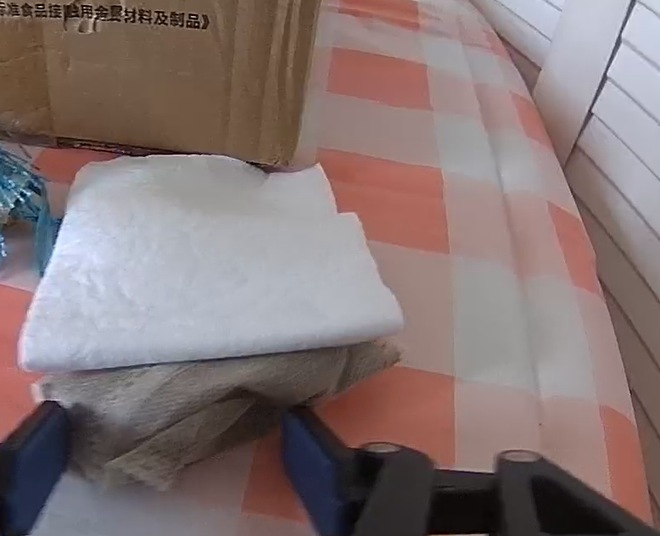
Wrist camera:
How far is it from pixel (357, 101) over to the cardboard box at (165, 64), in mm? 121 mm
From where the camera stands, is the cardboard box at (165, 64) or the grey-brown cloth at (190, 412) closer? The grey-brown cloth
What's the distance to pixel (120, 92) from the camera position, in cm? 22.1 cm
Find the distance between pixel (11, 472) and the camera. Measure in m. 0.084 m
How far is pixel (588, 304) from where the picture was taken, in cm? 23.3 cm
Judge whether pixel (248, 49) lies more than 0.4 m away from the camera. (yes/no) No
